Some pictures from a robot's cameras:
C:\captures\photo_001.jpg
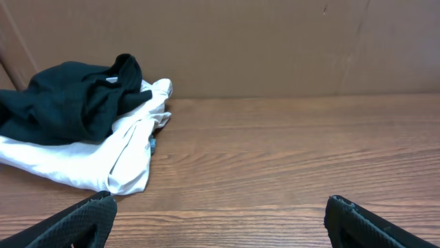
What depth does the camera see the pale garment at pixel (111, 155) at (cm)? From where the picture was taken, the pale garment at pixel (111, 155) is about 33.0 cm away.
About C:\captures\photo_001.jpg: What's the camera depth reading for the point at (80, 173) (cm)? The point at (80, 173) lies at roughly 30.9 cm from the camera.
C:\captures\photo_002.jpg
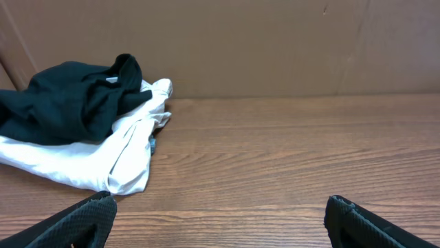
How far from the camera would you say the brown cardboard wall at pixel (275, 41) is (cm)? The estimated depth of the brown cardboard wall at pixel (275, 41) from the camera is 53.8 cm.
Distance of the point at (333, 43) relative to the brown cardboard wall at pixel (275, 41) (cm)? The segment joining the brown cardboard wall at pixel (275, 41) and the point at (333, 43) has a length of 14.5 cm.
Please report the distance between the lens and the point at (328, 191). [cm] The camera sees the point at (328, 191) at a depth of 32.5 cm.
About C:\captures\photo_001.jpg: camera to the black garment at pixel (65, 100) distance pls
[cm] Judging by eye, the black garment at pixel (65, 100) is 30.5 cm from the camera.
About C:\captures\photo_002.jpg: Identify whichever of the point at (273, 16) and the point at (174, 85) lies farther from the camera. Comparing the point at (174, 85) and the point at (273, 16), the more distant object is the point at (174, 85).
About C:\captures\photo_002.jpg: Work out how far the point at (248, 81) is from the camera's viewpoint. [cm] Along the camera's viewing axis, the point at (248, 81) is 59.4 cm out.
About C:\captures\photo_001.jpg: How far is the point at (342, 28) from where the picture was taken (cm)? The point at (342, 28) lies at roughly 52.8 cm from the camera.
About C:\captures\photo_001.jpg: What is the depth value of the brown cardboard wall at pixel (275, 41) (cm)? The distance from the camera to the brown cardboard wall at pixel (275, 41) is 53.8 cm.
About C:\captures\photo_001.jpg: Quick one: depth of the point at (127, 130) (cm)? From the lens, the point at (127, 130) is about 37.3 cm away.
